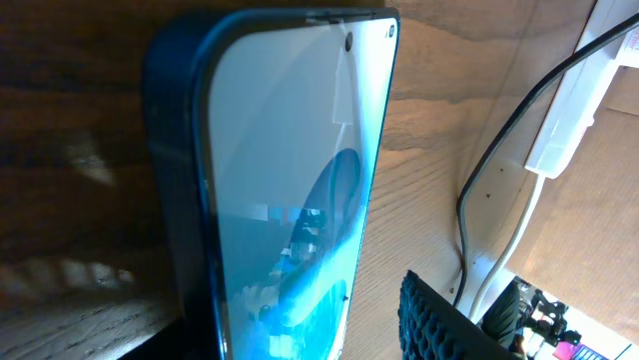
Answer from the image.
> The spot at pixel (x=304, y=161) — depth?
7.7cm.
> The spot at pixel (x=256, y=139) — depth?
6.3cm.
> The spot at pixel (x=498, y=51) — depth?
15.5cm.
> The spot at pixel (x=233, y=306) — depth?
7.1cm.
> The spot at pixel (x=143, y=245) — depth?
6.9cm.
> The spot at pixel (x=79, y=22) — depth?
4.7cm.
